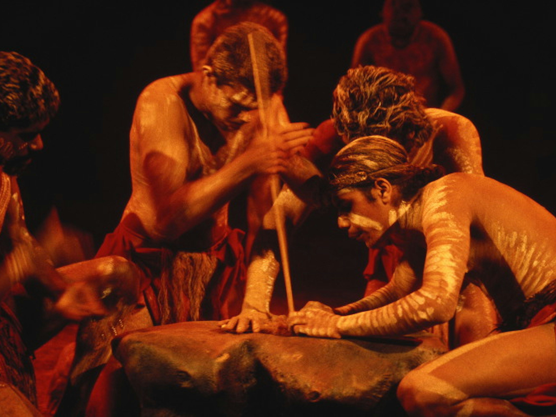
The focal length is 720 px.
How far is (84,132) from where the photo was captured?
5833 millimetres

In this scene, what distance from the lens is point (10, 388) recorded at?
2.56 metres

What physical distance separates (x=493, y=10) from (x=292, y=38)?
5.55 ft

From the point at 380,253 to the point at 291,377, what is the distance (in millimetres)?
1568

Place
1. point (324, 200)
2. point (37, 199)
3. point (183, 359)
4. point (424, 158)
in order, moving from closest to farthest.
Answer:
point (183, 359) < point (324, 200) < point (424, 158) < point (37, 199)

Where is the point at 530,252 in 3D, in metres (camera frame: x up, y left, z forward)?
(-0.17, -0.96, 2.75)

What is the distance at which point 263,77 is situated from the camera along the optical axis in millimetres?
3424

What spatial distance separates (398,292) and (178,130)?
131 centimetres

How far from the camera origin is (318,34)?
6.24 meters

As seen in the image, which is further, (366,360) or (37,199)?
(37,199)

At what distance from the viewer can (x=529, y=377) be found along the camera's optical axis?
2.43m

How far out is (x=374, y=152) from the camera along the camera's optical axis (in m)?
2.86

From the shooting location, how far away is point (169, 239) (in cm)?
353

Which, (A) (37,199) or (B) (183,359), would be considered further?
(A) (37,199)

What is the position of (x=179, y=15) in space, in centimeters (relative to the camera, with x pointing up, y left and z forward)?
(156, 80, 586)

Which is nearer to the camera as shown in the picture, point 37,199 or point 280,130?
point 280,130

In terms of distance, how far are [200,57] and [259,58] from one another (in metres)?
0.62

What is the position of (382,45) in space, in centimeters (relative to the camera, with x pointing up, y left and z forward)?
(117, -76, 520)

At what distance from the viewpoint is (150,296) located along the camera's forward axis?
138 inches

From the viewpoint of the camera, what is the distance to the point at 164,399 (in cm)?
257

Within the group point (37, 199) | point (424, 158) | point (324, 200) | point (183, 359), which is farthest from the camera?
point (37, 199)

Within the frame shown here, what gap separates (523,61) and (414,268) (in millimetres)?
3555

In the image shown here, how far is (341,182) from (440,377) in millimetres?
867
